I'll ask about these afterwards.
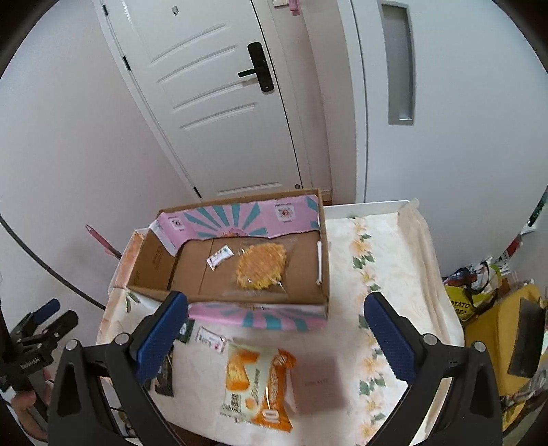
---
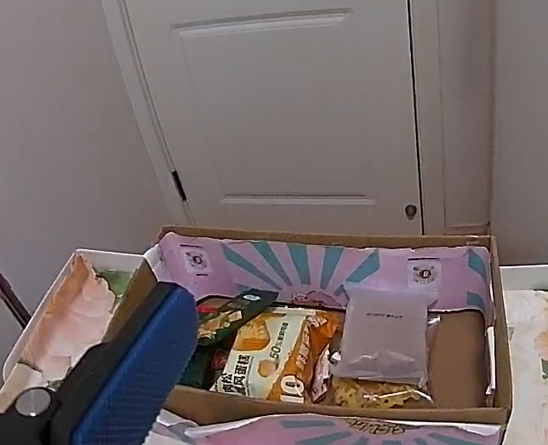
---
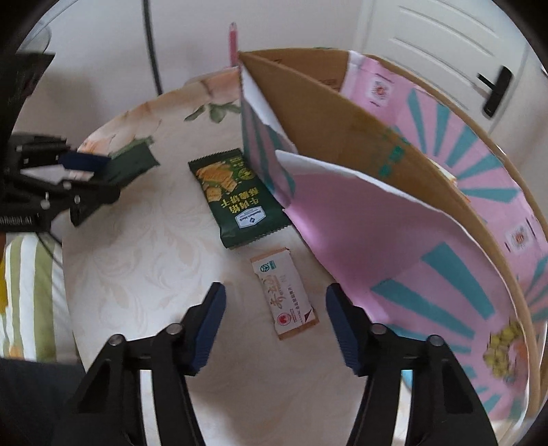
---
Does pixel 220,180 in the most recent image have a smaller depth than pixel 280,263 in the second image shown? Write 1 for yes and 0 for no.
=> 1
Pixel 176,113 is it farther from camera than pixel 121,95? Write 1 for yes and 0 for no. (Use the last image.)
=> 0
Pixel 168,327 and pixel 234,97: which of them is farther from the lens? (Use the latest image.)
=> pixel 234,97
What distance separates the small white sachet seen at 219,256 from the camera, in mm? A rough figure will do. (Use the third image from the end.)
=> 403mm
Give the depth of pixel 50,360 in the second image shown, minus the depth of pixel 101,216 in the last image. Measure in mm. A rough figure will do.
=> 398mm
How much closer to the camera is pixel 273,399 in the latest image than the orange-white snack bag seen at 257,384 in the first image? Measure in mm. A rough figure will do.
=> 109mm
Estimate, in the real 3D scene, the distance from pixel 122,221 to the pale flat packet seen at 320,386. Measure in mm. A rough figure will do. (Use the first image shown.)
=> 1098mm
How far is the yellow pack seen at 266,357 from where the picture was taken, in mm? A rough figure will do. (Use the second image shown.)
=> 449mm
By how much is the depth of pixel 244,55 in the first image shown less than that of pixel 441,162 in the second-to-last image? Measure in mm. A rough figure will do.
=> 616mm
